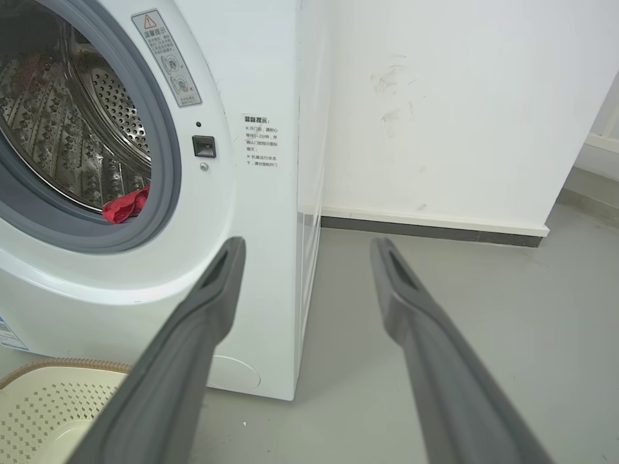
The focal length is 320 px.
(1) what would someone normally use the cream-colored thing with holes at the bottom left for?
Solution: it's a basket, normally used for holding or carrying things like laundry.
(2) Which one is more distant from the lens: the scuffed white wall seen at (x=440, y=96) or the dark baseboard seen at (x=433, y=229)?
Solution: The dark baseboard
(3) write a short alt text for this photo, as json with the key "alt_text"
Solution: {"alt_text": "gripper view of a white front-loading washing machine with a red cloth inside, a cream basket on the grey floor and a scuffed white wall behind"}
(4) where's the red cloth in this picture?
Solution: the red cloth is inside the drum of the washing machine, near the bottom of its opening.
